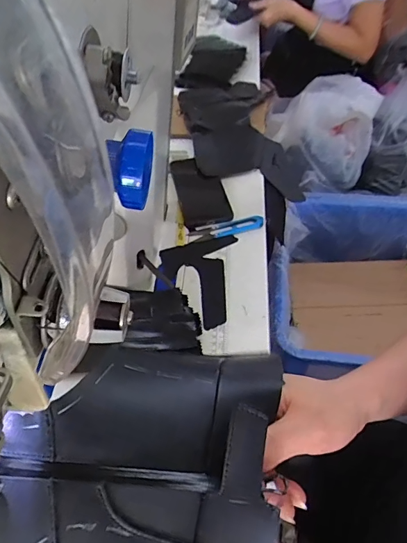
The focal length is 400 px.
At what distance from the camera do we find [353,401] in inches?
10.85

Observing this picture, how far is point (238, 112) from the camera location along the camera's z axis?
2.561 ft

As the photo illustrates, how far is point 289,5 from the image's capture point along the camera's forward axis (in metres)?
0.983

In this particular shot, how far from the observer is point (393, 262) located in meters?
0.960

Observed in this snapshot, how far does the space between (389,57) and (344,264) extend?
0.594 meters

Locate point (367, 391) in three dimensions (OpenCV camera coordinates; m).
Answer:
(0.120, 0.088, 0.293)

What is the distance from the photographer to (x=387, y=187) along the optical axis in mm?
1076

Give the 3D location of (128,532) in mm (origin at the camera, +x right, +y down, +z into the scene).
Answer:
(-39, 137, 210)

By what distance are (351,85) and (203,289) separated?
76.2 centimetres

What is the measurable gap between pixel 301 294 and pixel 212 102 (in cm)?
45.8

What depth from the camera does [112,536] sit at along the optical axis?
0.684ft

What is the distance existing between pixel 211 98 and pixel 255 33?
0.431 metres

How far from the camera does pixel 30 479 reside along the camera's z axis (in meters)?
0.217

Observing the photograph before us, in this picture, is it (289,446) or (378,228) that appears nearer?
(289,446)

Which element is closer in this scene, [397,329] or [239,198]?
[239,198]

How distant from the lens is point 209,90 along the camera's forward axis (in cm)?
84.1

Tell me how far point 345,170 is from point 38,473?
3.045ft

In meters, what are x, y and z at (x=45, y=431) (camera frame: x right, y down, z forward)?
(-0.089, 0.091, 0.226)

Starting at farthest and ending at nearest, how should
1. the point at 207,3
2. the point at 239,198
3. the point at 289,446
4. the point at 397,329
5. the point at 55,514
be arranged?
1. the point at 207,3
2. the point at 397,329
3. the point at 239,198
4. the point at 289,446
5. the point at 55,514

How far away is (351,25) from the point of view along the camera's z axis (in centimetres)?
106.4

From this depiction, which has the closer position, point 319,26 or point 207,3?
point 319,26

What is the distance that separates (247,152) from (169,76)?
306 mm

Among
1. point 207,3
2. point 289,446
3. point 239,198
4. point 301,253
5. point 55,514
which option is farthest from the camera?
point 207,3
